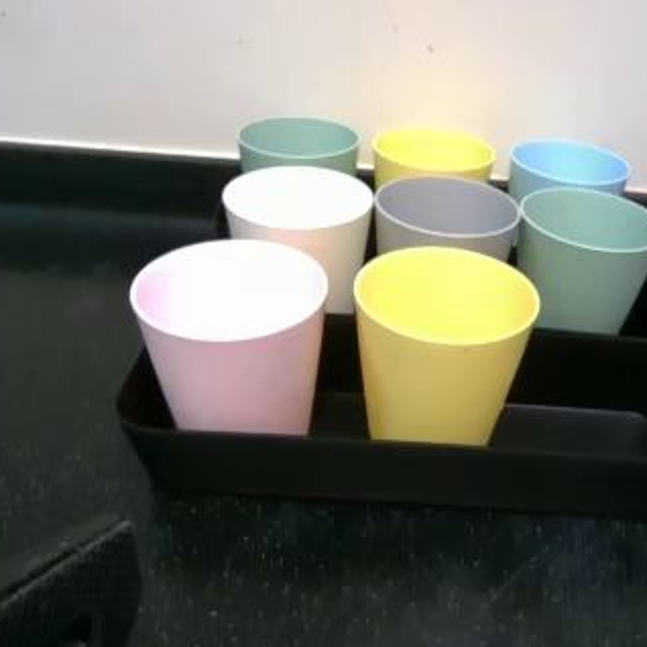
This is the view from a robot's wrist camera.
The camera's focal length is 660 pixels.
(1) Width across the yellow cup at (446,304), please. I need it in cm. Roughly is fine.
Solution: ~6 cm
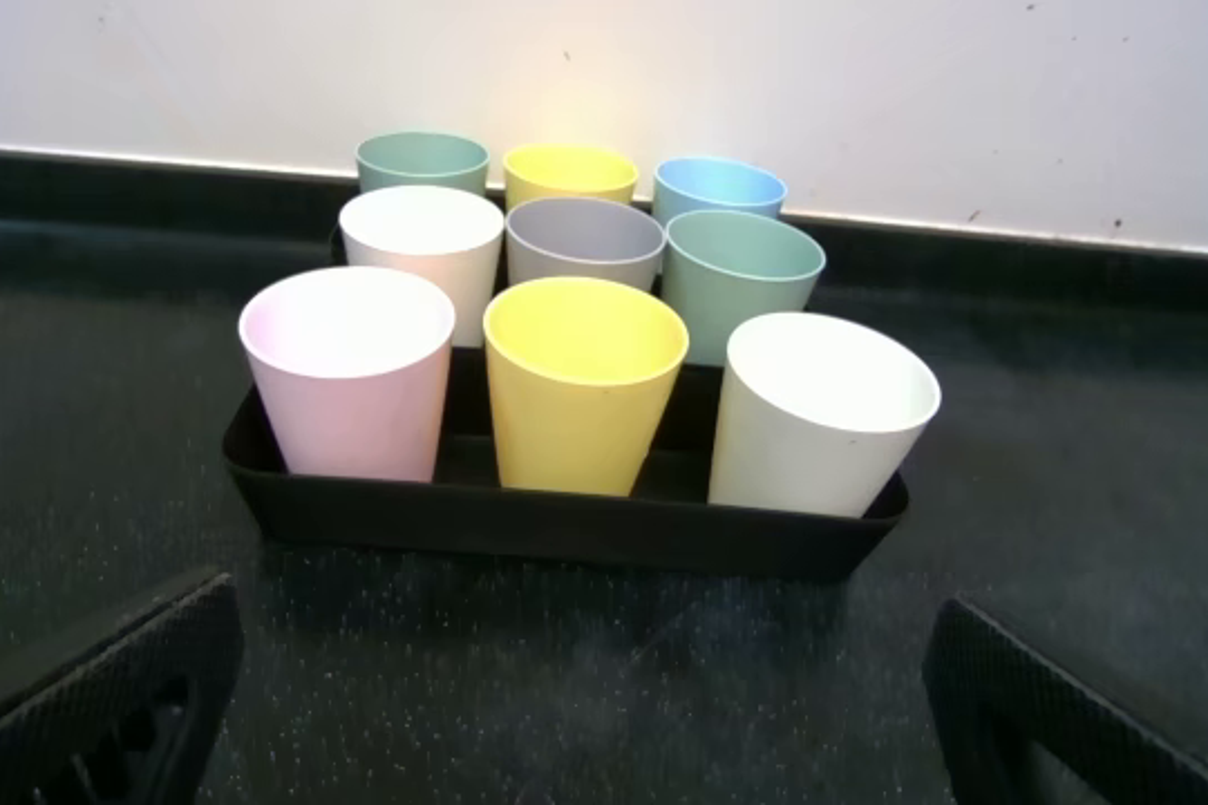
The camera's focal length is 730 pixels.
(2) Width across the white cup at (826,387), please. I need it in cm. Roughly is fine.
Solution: ~7 cm
